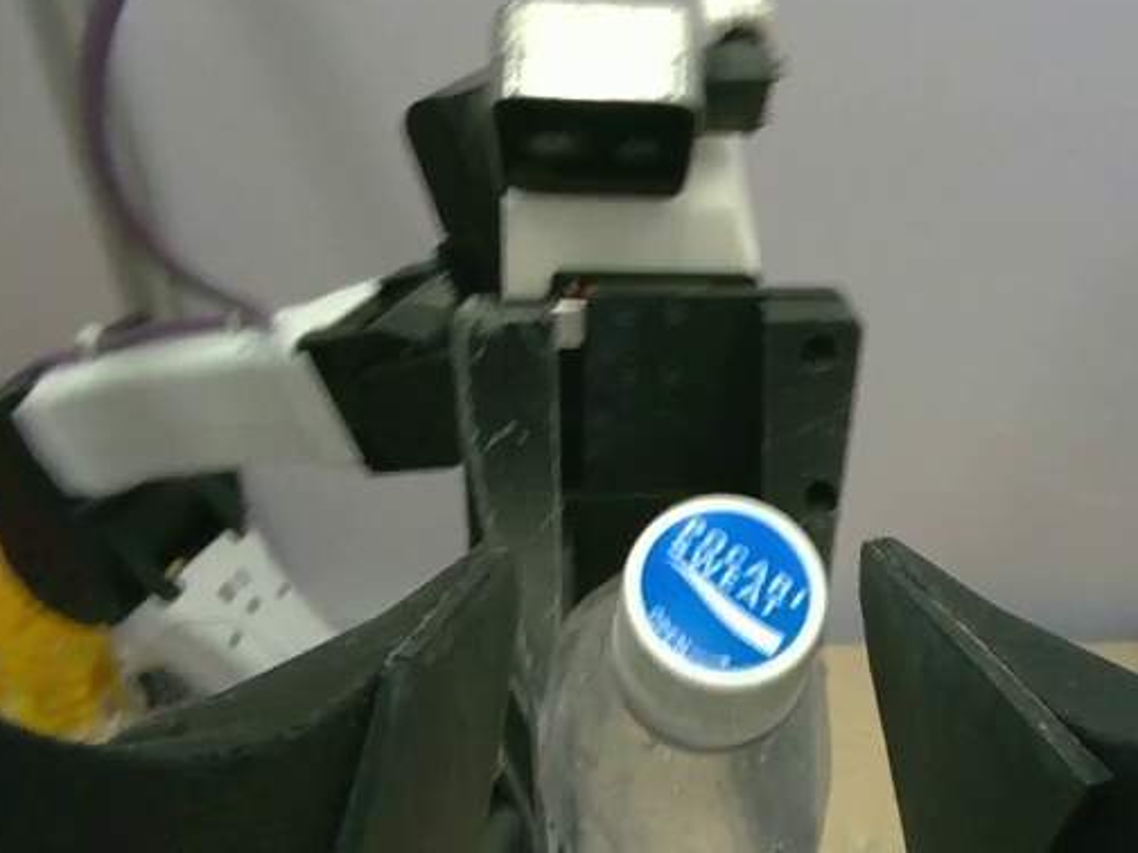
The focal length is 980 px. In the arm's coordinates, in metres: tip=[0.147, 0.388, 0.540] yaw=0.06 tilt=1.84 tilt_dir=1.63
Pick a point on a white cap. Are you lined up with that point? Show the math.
White cap: at (721, 590)
Where the gripper would land, going straight down: (690, 563)
Offset right in the image ≈ 0.004 m
Offset up in the image ≈ -0.006 m
Image right, in the arm's axes = (cos(yaw), sin(yaw)) = (cos(0.06), sin(0.06)) = (0.998, 0.060)
Image up, in the arm's axes = (-sin(yaw), cos(yaw)) = (-0.060, 0.998)
Move = offset right × image right + offset up × image up = 0.004 × (0.998, 0.060) + (-0.006) × (-0.060, 0.998) = (0.004, -0.006) m
New position = tip + move = (0.147, 0.388) + (0.004, -0.006) = (0.151, 0.382) m
Distance to move = √(0.004² + (-0.006)²) = 0.007 m
Lined up (within 0.02 m)? 0.007 < 0.02, so yes
